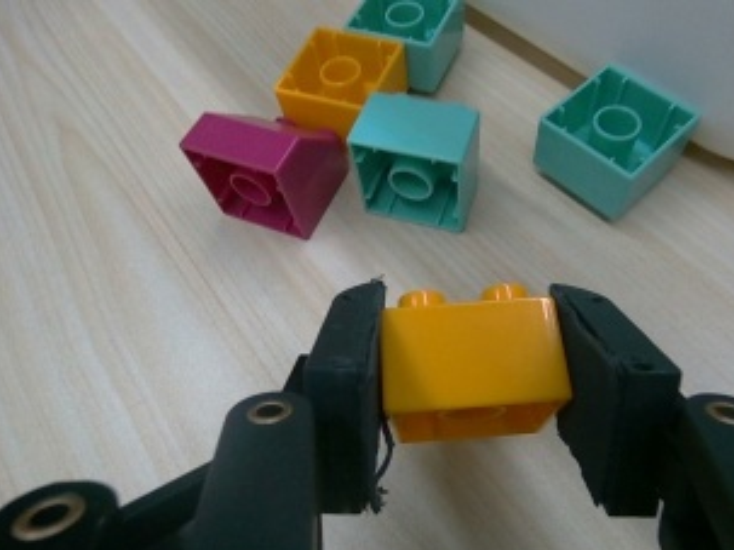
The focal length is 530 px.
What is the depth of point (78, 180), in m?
0.179
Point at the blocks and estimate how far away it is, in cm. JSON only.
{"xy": [417, 156], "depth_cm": 13.4}
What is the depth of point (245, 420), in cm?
6.7
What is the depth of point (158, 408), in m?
0.139
